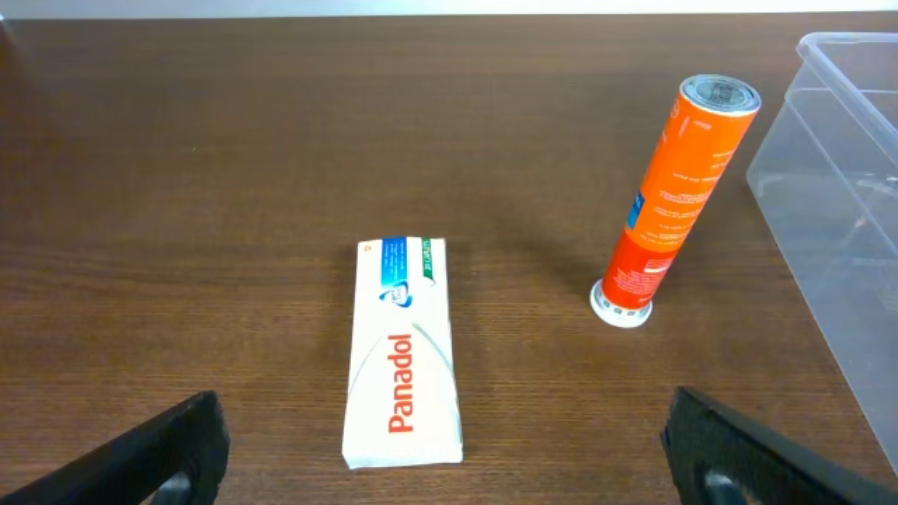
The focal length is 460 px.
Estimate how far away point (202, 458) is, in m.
0.09
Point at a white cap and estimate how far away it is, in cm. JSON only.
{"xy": [625, 317], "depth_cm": 25.7}
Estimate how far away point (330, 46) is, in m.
0.50
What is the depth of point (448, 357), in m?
0.22
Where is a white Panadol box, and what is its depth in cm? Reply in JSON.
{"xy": [403, 418], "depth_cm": 19.9}
